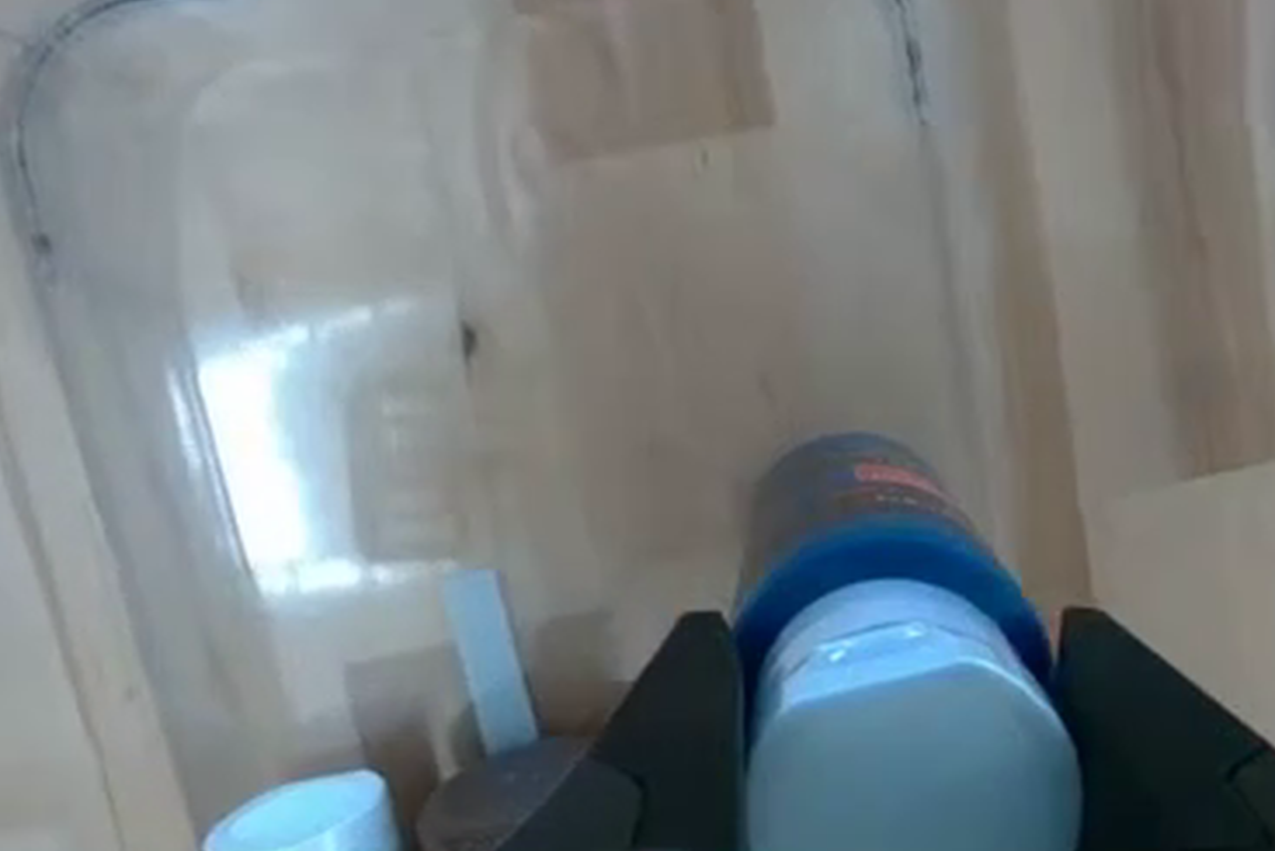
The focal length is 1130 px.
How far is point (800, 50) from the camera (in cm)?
18.4
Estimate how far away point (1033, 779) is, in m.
0.08
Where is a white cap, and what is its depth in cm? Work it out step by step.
Position in the image: (310, 835)
Edges: (202, 841), (395, 822)
Span in pixels = √((395 − 202)² + (841 − 822)²) = 194 px
Real span ≈ 3.1 cm
Depth = focal length × real span ÷ span in pixels = 1130 × 3.1 ÷ 194 = 18.1 cm
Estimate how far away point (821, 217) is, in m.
0.19
